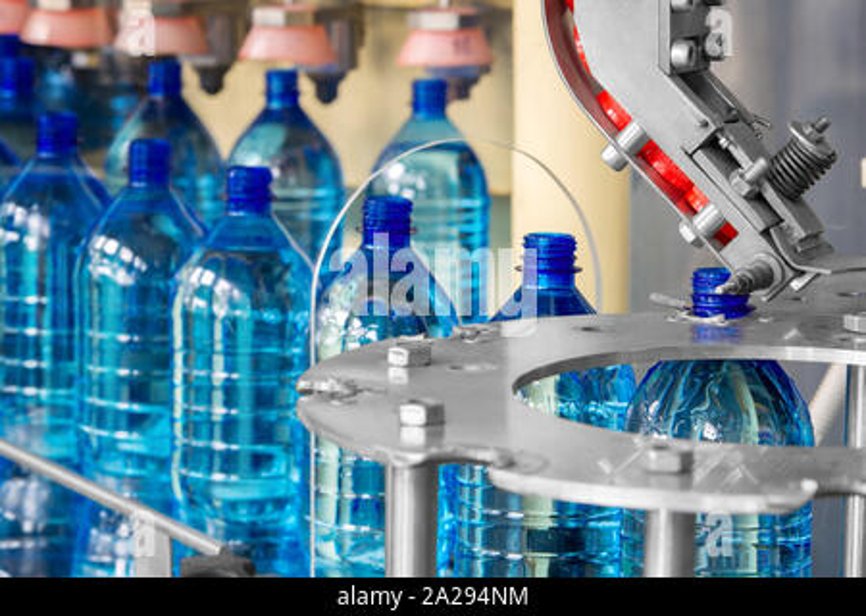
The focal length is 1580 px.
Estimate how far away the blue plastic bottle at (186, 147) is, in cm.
286.7
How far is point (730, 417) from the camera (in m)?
1.563
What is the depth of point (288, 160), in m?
2.789
